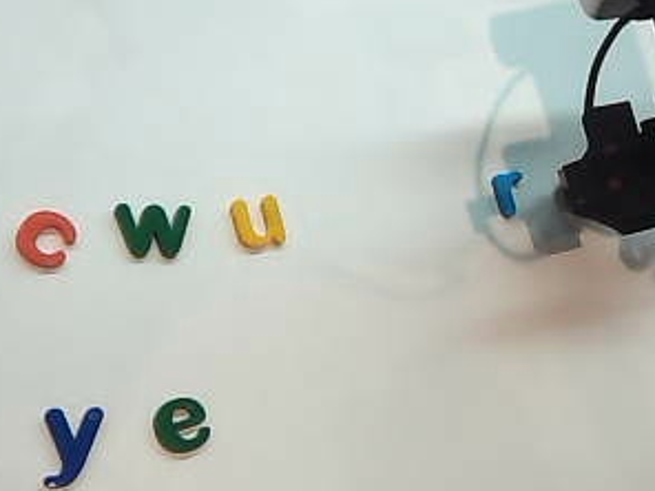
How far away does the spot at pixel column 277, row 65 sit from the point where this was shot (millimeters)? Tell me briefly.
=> About 504 mm.
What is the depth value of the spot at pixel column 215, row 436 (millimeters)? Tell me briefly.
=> Its depth is about 440 mm.
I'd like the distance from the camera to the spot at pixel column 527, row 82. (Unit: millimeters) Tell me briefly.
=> Maybe 553 mm.
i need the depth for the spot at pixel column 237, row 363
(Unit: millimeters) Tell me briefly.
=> 452 mm from the camera.
